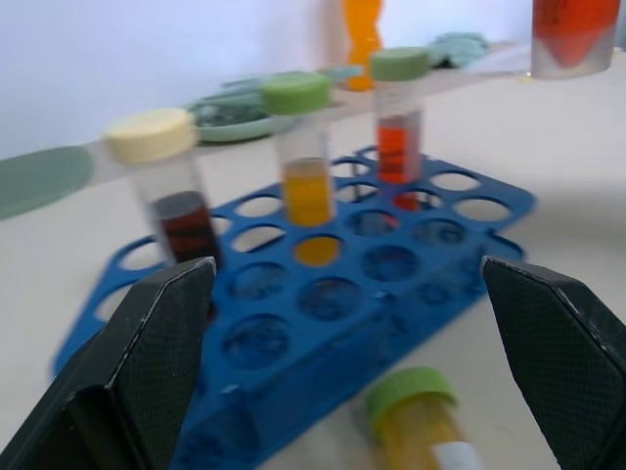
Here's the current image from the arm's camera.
The point at (252, 328) or the red tube already standing at pixel (398, 117): which one is nearer the camera?
(A) the point at (252, 328)
(B) the red tube already standing at pixel (398, 117)
Answer:
(A) the point at (252, 328)
dist the point at (430, 171) to the red tube already standing at pixel (398, 117)?
(A) 0.104 metres
(B) 0.217 metres
(C) 0.050 metres
(D) 0.451 metres
Answer:
(C) 0.050 metres
Quick one: depth of the point at (584, 432)?
(A) 0.117 metres
(B) 0.214 metres
(C) 0.393 metres
(D) 0.063 metres
Answer:
(D) 0.063 metres
